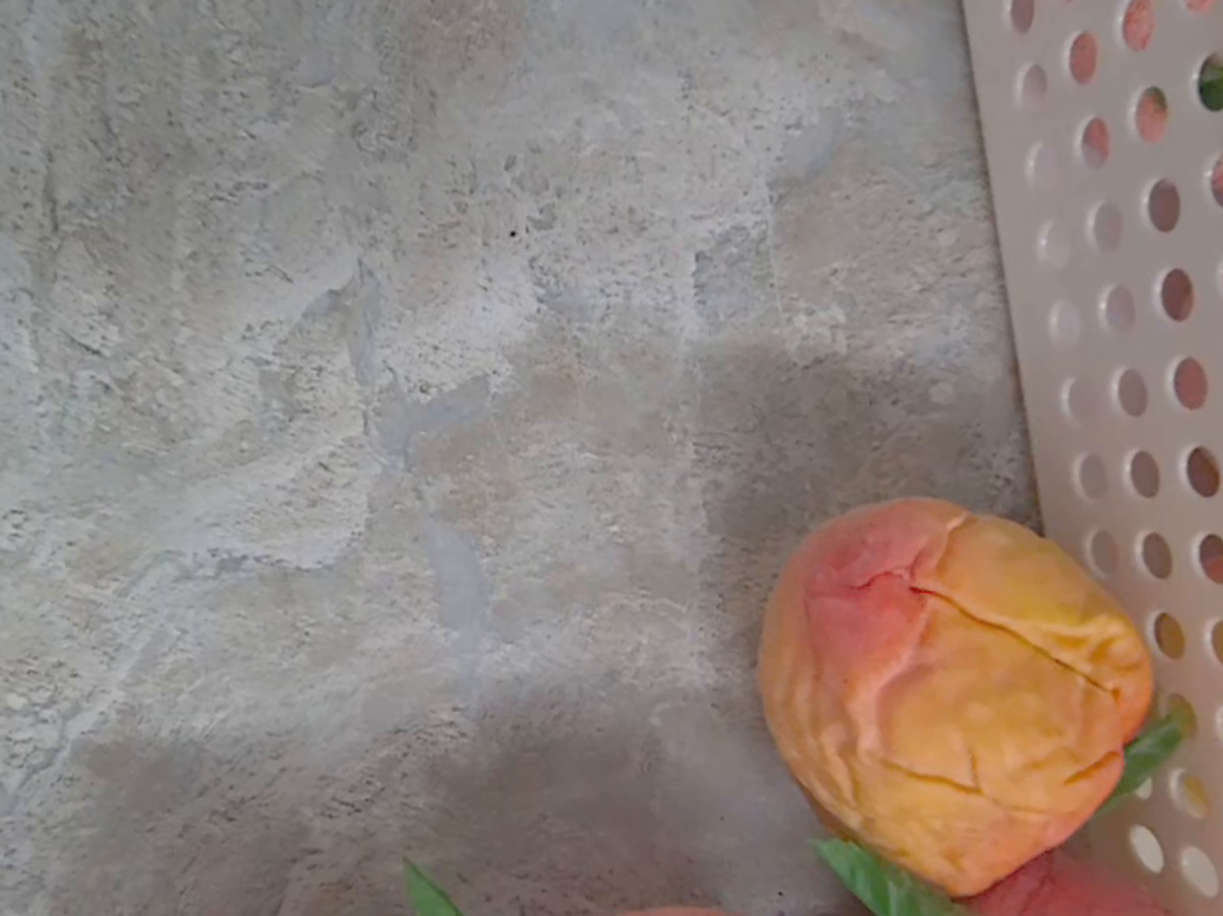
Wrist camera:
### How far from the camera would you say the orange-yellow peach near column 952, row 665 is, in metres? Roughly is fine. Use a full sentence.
The z-distance from the camera to the orange-yellow peach near column 952, row 665 is 0.19 metres.

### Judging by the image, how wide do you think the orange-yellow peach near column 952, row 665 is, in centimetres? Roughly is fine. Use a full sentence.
To fit around the orange-yellow peach near column 952, row 665, the fingers should spread 7 centimetres.

